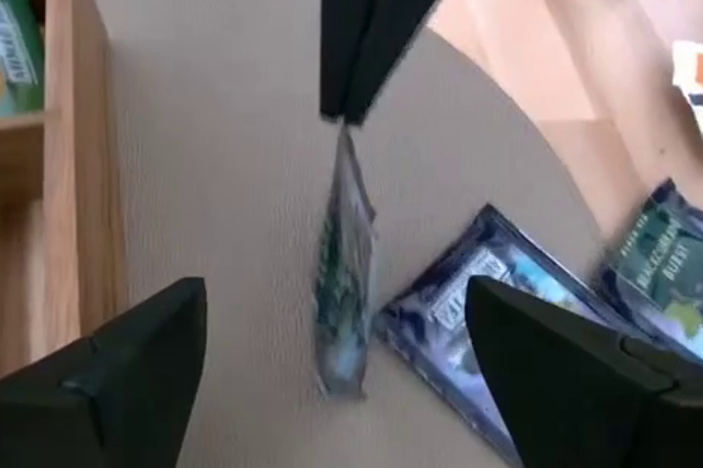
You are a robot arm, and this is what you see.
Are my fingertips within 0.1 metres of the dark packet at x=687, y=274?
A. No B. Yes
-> A
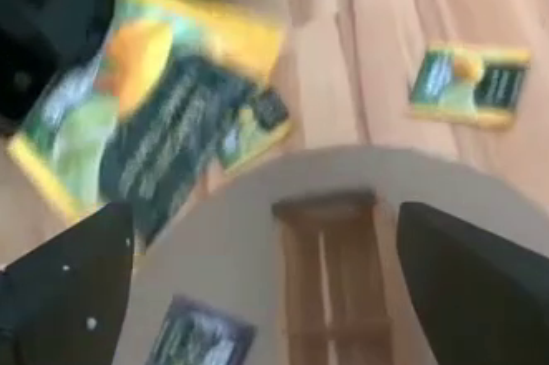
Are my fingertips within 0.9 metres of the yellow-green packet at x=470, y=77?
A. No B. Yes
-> B
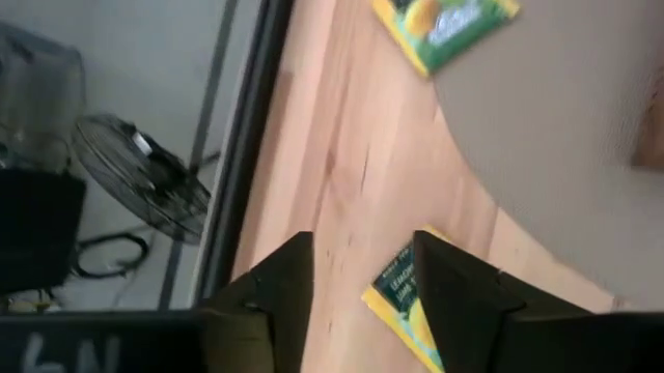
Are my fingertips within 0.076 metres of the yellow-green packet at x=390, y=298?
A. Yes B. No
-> B
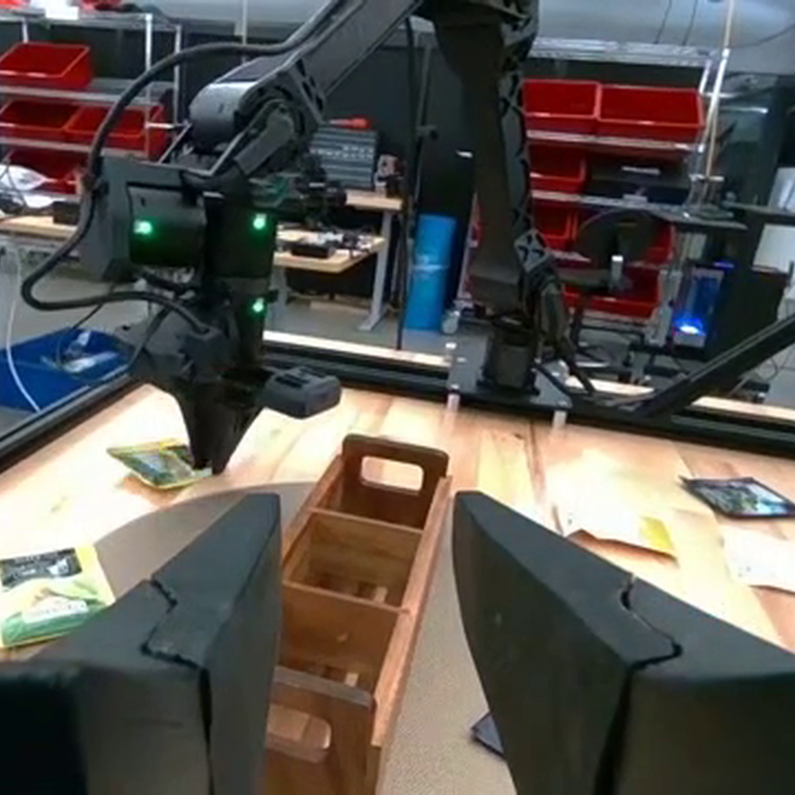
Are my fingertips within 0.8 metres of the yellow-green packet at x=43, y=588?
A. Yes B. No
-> A
